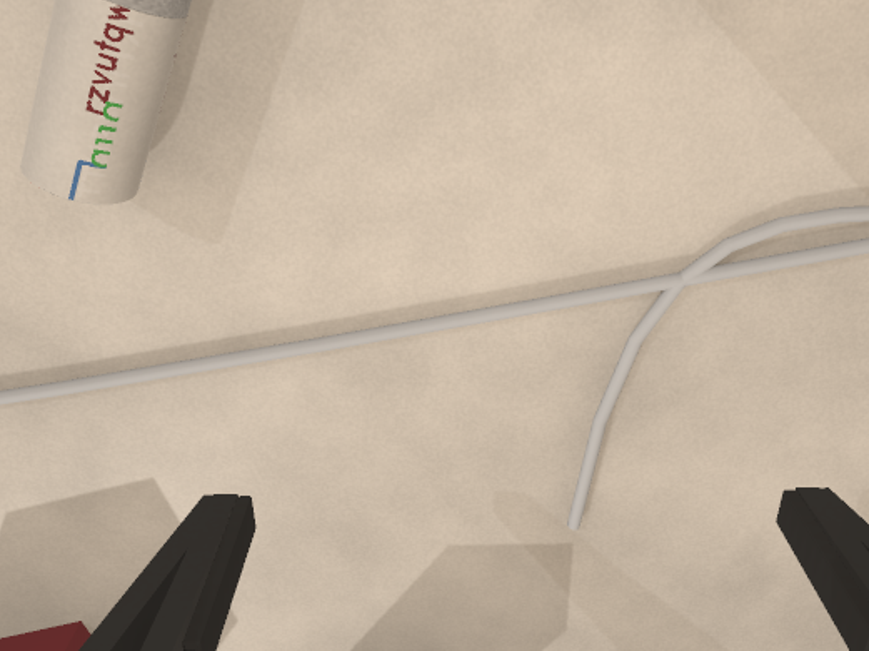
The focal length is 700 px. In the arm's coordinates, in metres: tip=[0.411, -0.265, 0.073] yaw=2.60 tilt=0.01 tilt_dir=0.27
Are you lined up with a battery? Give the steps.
Battery: at (119, 17)
Going straight down, the gripper lands at: (498, 332)
Offset right in the picture ≈ -0.058 m
Offset up in the picture ≈ 0.064 m
Picture right, in the arm's axes = (cos(yaw), sin(yaw)) = (cos(2.60), sin(2.60)) = (-0.857, 0.516)
Picture up, in the arm's axes = (-sin(yaw), cos(yaw)) = (-0.516, -0.857)
Move = offset right · picture right + offset up · picture up = -0.058 · (-0.857, 0.516) + 0.064 · (-0.516, -0.857) = (0.017, -0.085) m
Target = tip + move = (0.411, -0.265) + (0.017, -0.085) = (0.428, -0.350) m
Length of the move = √(0.017² + (-0.085)²) = 0.087 m
Lined up (within 0.02 m)? 0.087 ≥ 0.02, so no
